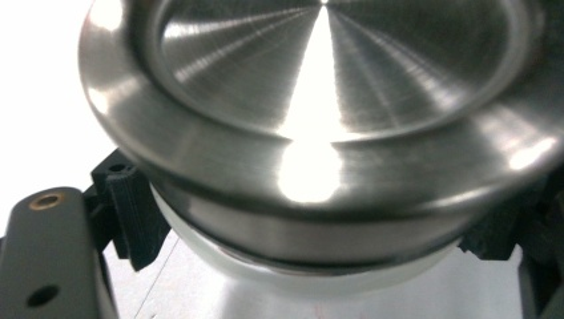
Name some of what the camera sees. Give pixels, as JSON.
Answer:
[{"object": "steel lid", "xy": [319, 120]}]

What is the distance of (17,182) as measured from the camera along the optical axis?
0.600 ft

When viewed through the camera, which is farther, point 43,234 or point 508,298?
point 508,298

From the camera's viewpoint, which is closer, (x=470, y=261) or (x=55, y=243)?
(x=55, y=243)

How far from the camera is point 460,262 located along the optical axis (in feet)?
0.58

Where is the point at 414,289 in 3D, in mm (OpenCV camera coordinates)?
(77, 75, 167)

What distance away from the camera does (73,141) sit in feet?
0.65

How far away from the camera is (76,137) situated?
20.1cm

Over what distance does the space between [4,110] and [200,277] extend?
19.0 centimetres

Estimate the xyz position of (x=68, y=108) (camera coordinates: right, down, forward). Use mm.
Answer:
(-158, -38, 212)

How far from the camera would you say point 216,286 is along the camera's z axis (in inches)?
6.36

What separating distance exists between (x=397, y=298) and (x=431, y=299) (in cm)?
2.0

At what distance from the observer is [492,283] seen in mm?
171

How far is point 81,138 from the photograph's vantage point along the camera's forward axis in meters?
0.20

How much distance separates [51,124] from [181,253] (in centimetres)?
13.8

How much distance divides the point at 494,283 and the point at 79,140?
28.3cm

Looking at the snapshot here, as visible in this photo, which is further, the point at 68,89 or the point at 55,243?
the point at 68,89

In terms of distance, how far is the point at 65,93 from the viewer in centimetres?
21.7
